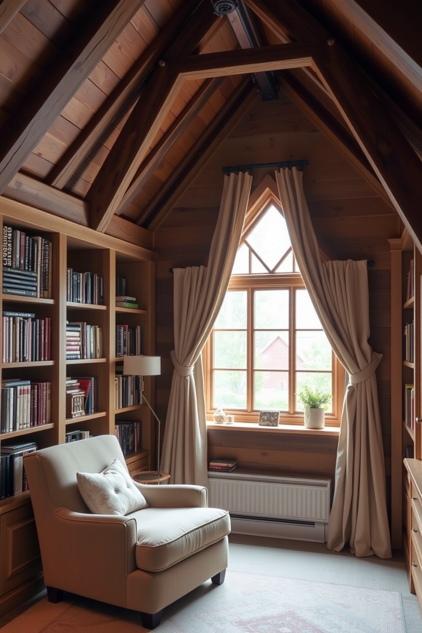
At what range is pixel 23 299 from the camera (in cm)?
340

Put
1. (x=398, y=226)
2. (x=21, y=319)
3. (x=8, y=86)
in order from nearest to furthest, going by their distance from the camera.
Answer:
(x=8, y=86), (x=21, y=319), (x=398, y=226)

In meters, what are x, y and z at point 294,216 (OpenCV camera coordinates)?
(0.66, -0.79, 4.52)

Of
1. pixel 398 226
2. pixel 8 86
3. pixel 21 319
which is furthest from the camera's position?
pixel 398 226

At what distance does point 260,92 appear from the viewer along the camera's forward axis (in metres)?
4.63

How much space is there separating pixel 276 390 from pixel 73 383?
1767 mm

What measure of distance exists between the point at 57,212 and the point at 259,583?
2.70m

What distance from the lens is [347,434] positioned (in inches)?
170

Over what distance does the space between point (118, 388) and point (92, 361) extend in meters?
0.48

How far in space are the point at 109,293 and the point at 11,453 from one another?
1.45m

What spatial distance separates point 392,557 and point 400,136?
289 centimetres

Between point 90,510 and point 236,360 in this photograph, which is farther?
point 236,360

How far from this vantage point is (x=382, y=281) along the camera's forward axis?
4418 millimetres

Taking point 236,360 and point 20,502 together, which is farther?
point 236,360

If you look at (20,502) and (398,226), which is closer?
(20,502)

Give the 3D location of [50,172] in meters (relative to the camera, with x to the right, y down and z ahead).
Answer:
(-1.02, -0.92, 3.64)

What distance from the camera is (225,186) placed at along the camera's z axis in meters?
4.75

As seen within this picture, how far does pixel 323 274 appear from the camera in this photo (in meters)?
4.46

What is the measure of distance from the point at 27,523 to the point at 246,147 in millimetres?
3314

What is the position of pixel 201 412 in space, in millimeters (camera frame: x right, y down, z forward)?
(-77, 800, 4777)

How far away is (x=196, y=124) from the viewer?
463 cm

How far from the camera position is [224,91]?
457cm

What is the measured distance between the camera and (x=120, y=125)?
12.6 feet
